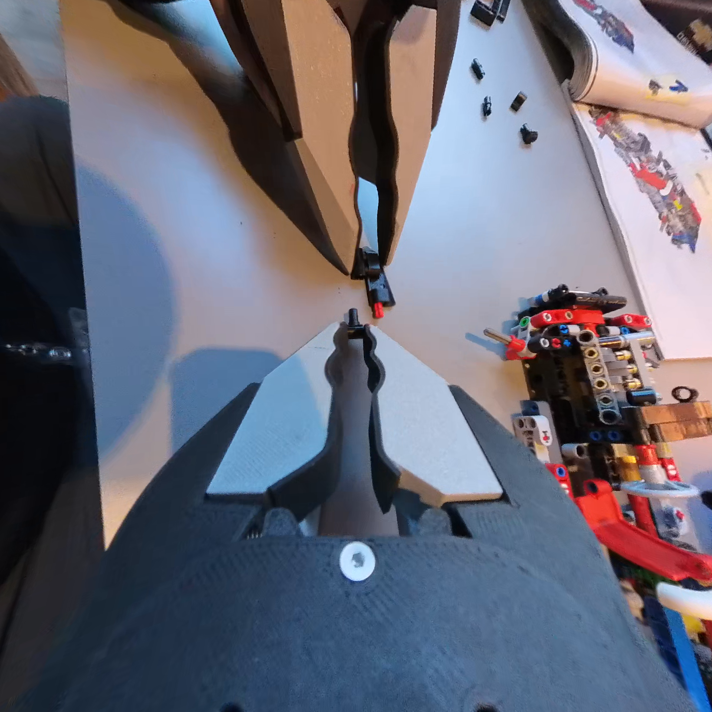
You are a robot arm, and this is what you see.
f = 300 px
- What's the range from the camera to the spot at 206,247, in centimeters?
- Approximately 15.0 centimeters
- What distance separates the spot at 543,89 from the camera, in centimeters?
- Approximately 27.2 centimeters
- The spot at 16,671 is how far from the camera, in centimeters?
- Approximately 15.7 centimeters
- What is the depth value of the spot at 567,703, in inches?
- Approximately 1.5 inches
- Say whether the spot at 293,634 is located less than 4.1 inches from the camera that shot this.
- Yes
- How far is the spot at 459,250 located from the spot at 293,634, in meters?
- Approximately 0.202 meters
